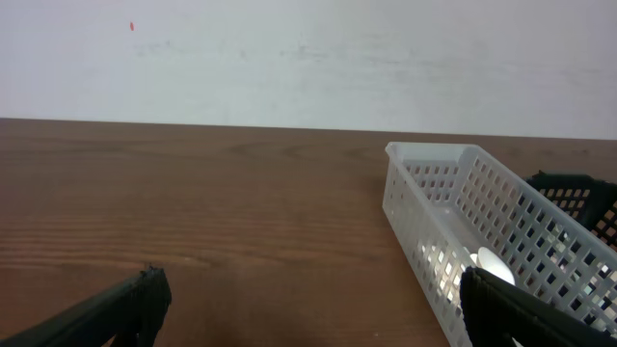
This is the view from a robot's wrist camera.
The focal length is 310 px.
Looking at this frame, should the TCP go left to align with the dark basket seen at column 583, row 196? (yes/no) No
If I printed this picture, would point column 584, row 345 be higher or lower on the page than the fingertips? Point column 584, row 345 is lower in the picture.
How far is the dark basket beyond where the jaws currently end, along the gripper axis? Roughly 26 cm ahead of the tips.
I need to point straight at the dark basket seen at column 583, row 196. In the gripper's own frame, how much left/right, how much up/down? Move 34 cm right and 12 cm down.
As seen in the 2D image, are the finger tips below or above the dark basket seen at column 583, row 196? In the 2D image, the finger tips are below the dark basket seen at column 583, row 196.
